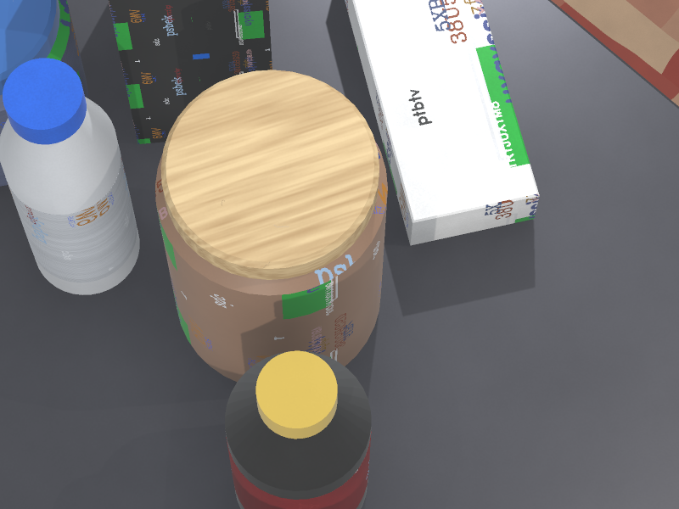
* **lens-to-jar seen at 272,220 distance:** 0.76 meters.
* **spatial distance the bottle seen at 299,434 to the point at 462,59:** 0.23 meters.
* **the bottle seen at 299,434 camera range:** 0.75 meters.
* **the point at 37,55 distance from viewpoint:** 0.83 meters.
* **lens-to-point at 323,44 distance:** 0.94 meters.
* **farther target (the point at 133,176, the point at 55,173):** The point at 133,176.
